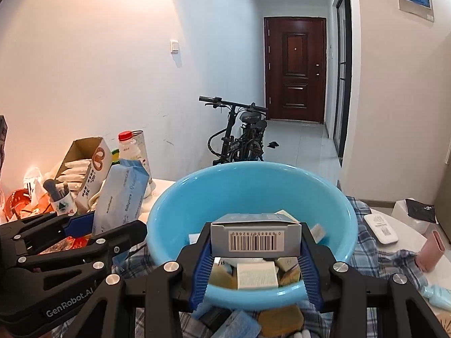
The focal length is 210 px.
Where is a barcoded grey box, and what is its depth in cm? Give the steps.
Location: (237, 235)
Opposite edges: (210, 235), (301, 235)
Size in pixels = 301 − 210 = 91 px
Actual size ≈ 4.6 cm
Depth = focal length × actual size / size in pixels = 210 × 4.6 / 91 = 10.6 cm
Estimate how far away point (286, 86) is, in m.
3.70
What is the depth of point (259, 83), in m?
3.33
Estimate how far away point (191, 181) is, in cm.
36.8
